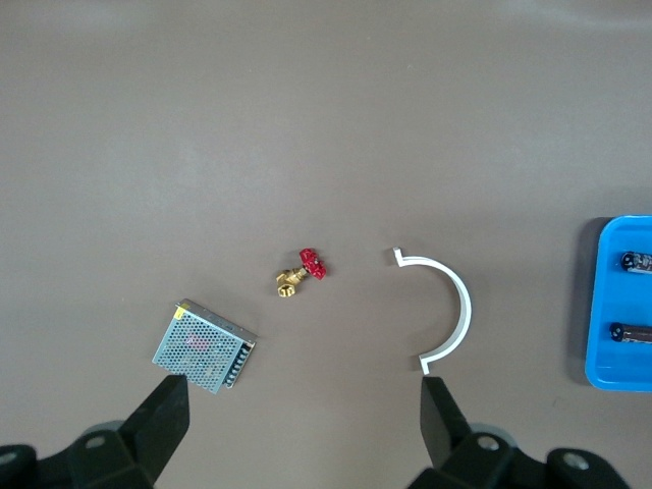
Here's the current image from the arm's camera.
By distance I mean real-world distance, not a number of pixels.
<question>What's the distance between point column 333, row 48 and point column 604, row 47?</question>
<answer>387 mm</answer>
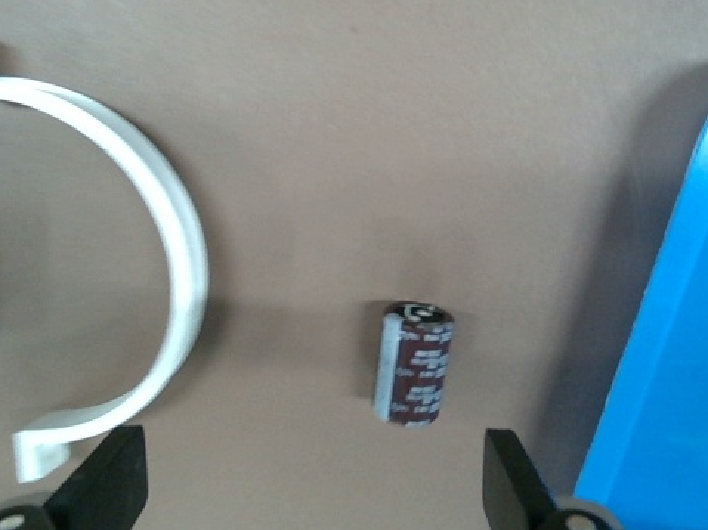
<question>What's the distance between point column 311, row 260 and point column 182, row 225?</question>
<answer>57 mm</answer>
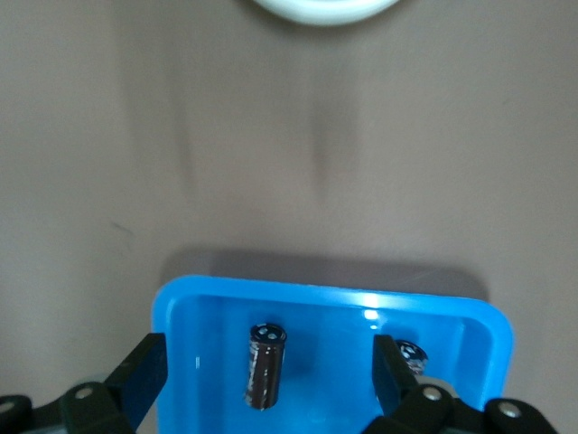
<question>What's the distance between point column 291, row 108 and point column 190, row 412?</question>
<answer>270 mm</answer>
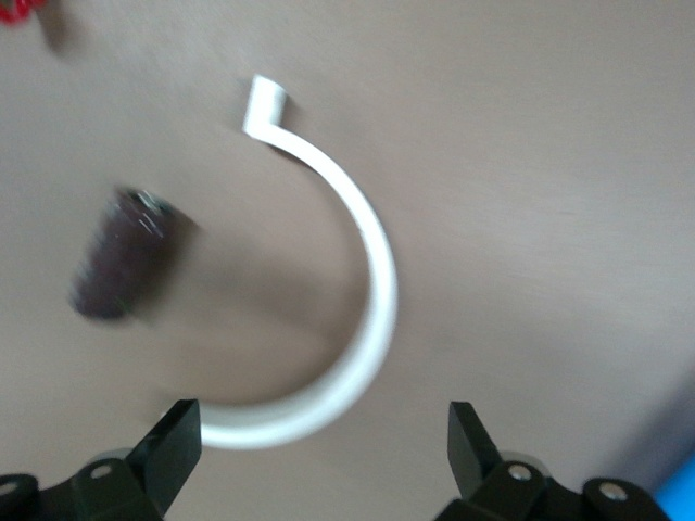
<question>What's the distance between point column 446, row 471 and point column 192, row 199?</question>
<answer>208 mm</answer>
